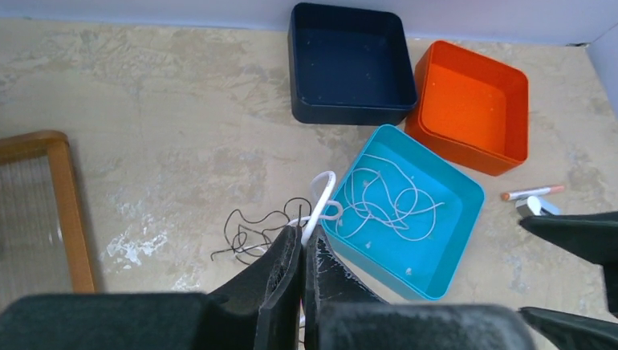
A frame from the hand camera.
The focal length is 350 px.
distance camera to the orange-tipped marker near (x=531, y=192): 55.0 cm.
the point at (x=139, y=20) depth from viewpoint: 53.9 cm.
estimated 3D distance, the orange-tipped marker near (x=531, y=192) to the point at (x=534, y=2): 34.1 cm.
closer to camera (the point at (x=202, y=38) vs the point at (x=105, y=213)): The point at (x=105, y=213).
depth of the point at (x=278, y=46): 57.2 cm.
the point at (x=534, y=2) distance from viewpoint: 59.2 cm.
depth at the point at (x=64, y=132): 46.3 cm.
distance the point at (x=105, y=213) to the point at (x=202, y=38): 29.9 cm.
